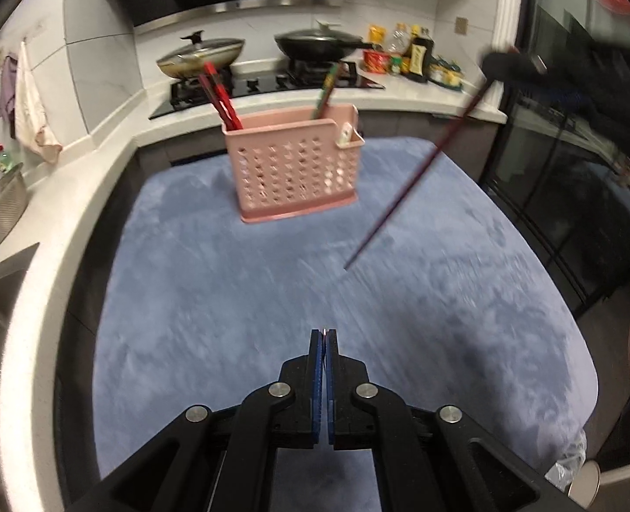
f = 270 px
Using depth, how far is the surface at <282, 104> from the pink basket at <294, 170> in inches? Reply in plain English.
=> A straight line from the surface at <282, 104> to the pink basket at <294, 170> would be 16.4 inches long.
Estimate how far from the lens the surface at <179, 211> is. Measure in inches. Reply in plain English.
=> The surface at <179, 211> sits 16.3 inches from the camera.
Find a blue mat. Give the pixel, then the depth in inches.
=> <235, 315>, 11.6 inches
